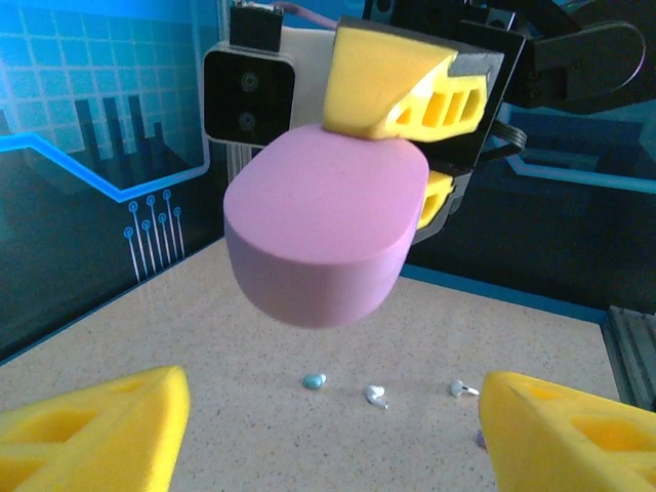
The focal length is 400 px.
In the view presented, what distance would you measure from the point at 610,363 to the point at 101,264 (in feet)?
2.486

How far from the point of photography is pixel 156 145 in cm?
67.3

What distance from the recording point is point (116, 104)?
59.1cm

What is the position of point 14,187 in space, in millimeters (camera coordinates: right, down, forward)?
(-390, -73, 491)

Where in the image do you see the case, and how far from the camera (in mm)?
(323,224), 76 mm

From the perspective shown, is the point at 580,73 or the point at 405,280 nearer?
the point at 580,73

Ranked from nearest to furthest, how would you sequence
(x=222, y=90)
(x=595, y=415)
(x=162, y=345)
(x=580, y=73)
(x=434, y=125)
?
1. (x=595, y=415)
2. (x=434, y=125)
3. (x=222, y=90)
4. (x=580, y=73)
5. (x=162, y=345)

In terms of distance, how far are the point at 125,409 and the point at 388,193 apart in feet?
0.209

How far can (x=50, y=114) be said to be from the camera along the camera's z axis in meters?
0.511

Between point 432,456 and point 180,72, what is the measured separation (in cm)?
68.8

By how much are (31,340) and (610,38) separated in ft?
2.277

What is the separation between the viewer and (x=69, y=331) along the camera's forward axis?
555 mm

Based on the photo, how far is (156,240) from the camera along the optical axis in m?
0.716

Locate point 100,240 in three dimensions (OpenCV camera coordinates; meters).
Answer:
(-0.352, -0.008, 0.615)

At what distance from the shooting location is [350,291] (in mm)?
75

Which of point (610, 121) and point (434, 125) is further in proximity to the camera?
point (610, 121)

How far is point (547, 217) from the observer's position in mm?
649

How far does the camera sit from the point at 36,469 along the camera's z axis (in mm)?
55
